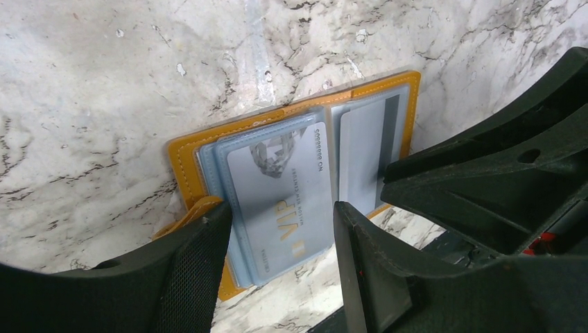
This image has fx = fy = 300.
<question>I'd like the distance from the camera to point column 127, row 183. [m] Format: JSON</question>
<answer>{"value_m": 0.128}</answer>
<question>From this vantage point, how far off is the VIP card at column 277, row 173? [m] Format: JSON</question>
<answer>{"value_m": 0.154}</answer>
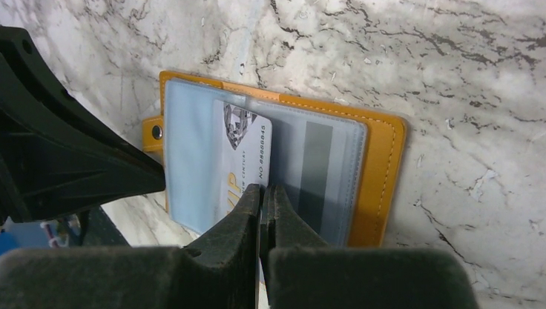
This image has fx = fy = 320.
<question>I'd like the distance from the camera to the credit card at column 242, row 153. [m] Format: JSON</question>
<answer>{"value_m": 0.160}</answer>
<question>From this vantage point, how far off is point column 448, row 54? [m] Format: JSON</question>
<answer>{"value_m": 0.104}</answer>
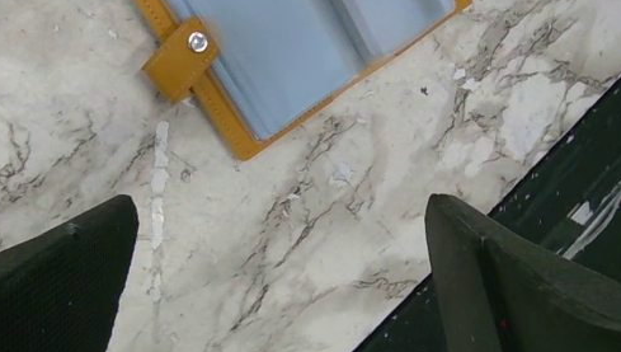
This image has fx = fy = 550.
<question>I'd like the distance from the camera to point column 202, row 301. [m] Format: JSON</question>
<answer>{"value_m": 0.290}</answer>
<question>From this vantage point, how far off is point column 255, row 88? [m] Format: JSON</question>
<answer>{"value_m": 0.261}</answer>
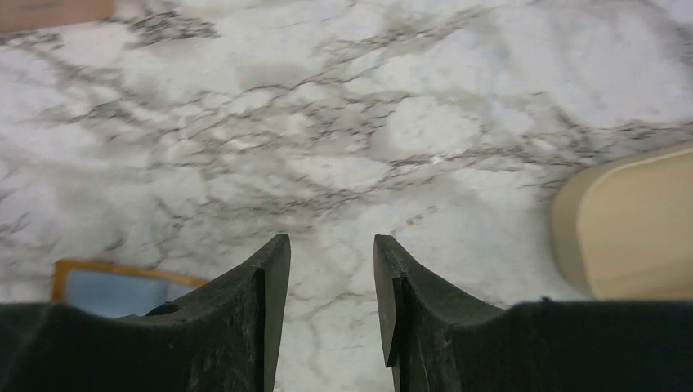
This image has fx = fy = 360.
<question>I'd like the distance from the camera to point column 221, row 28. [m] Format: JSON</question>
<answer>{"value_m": 0.265}</answer>
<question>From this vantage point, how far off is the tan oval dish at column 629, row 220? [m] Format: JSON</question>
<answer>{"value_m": 0.260}</answer>
